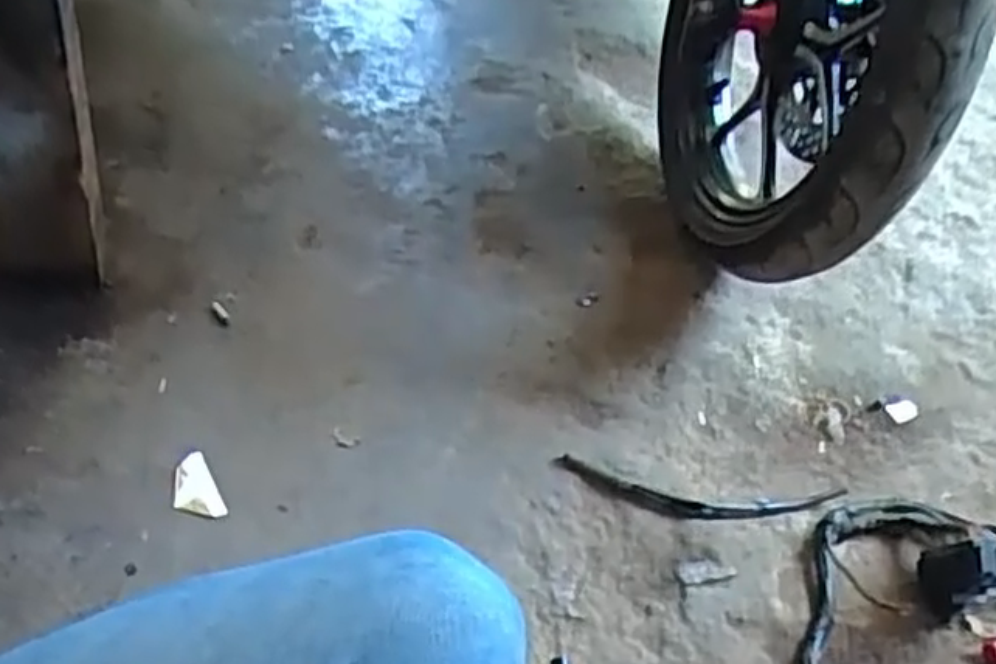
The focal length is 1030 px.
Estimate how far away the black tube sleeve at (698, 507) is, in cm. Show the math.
Edge pixels: (553, 460), (842, 497)
Real size: about 27.5 cm
Size in the image = sqrt((842 - 553)^2 + (497 - 460)^2) = 291 px
Distance from the camera = focal length * real size / size in the image = 1030 * 27.5 / 291 = 97.3 cm
